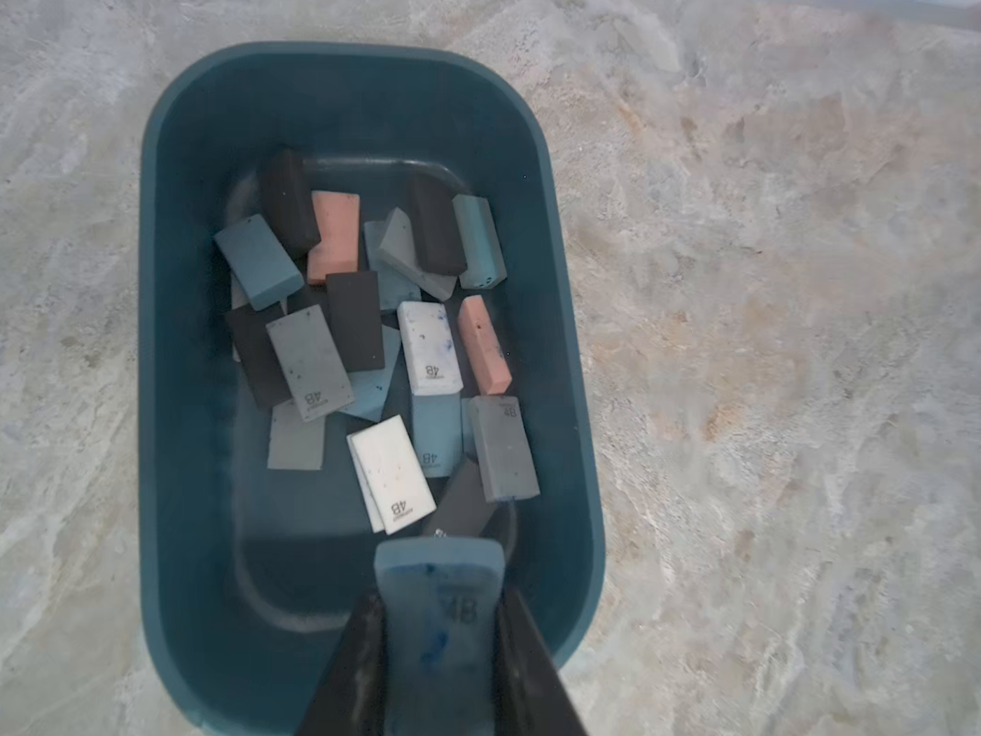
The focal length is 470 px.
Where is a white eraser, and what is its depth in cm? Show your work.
Pixel: (425, 330)
Opposite edges: (419, 302), (438, 394)
Apparent size = sqrt((438 - 419)^2 + (394 - 302)^2) = 94 px
Physical size ≈ 4.5 cm
Depth = focal length * physical size / apparent size = 470 * 4.5 / 94 = 22.5 cm
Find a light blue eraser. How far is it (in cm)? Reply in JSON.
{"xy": [439, 435], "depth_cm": 23.0}
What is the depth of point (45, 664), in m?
0.197
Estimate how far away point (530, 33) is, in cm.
29.8
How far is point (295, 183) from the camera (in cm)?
22.8
